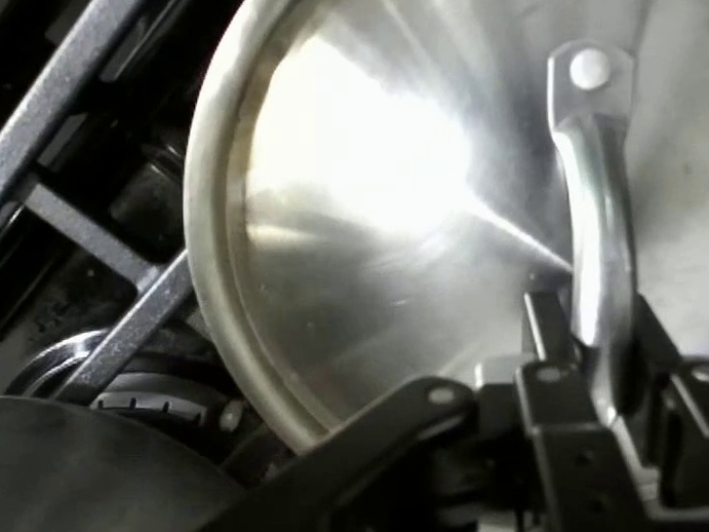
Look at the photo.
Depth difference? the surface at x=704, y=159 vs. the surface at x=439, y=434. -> 5.2 cm
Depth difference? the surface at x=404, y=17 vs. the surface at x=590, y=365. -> 2.3 cm
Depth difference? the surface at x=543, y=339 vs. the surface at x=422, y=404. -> 2.6 cm
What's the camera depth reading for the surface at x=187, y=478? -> 20.5 cm
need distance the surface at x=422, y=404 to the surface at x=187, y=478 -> 10.8 cm
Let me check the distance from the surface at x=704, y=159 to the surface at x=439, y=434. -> 9.8 cm
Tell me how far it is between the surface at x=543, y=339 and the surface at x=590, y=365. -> 1.1 cm
